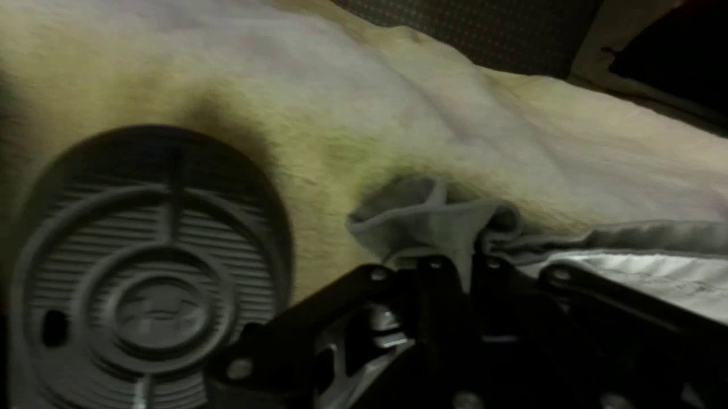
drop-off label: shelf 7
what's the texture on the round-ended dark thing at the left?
raised ridges and concentric rings

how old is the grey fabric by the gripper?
can't tell from a photo

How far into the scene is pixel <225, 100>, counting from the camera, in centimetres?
14.3 cm

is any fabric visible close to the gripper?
Yes, there's grey fabric right by it.

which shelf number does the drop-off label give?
The label says shelf 7.

